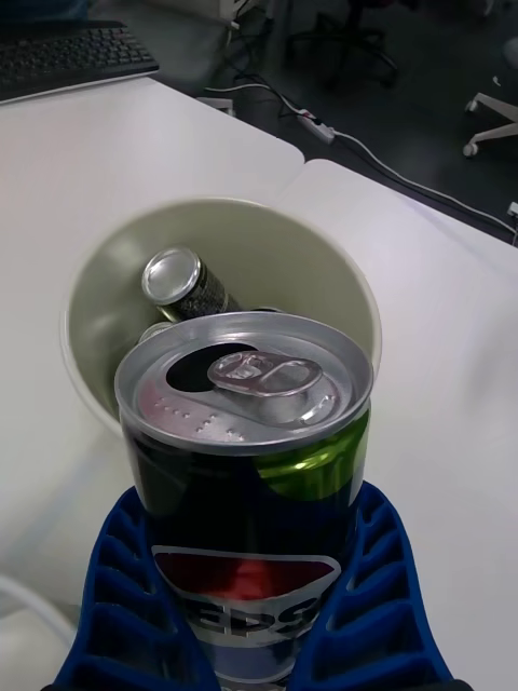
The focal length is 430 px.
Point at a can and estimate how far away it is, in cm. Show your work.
Position in the image: (175, 282)
Edges: (163, 312), (210, 271)
Apparent size = √((210 − 163)² + (312 − 271)²) = 62 px
Real size ≈ 5.0 cm
Distance from the camera = focal length × real size / apparent size = 430 × 5.0 / 62 = 34.7 cm
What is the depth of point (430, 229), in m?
0.679
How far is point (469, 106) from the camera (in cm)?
241.9
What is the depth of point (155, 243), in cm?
33.2
